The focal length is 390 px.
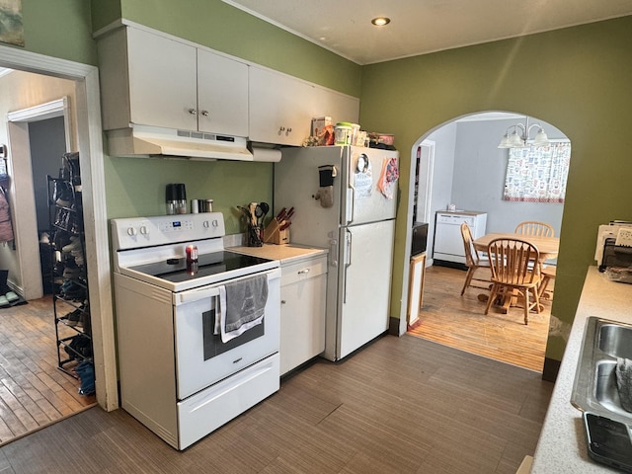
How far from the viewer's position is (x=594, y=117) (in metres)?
2.56

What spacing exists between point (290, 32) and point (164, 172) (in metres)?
1.41

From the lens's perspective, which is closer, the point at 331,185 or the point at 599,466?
the point at 599,466

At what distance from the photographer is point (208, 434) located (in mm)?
2184

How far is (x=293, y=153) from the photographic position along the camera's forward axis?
3039 mm

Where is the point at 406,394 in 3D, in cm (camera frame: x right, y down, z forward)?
(62, 108, 265)

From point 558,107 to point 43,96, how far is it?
13.3 feet

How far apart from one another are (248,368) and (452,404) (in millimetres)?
1366

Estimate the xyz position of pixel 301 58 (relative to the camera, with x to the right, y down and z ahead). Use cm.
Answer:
(-11, -138, 298)

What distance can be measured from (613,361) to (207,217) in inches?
90.1

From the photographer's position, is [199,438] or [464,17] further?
[464,17]

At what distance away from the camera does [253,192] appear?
305 centimetres

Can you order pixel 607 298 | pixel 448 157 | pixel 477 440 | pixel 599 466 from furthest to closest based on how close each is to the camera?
pixel 448 157, pixel 477 440, pixel 607 298, pixel 599 466

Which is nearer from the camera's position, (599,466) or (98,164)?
(599,466)

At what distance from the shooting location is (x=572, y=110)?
2635 mm

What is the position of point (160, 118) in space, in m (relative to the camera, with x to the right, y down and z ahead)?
(-0.85, -0.65, 2.12)

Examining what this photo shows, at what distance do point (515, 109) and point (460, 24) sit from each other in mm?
734

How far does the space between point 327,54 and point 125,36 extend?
1.72 meters

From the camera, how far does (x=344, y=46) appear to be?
315 cm

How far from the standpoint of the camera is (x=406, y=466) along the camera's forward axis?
2002 mm

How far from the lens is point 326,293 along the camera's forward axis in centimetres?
301

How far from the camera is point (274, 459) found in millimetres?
2018

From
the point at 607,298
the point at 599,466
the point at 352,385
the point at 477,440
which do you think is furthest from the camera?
the point at 352,385
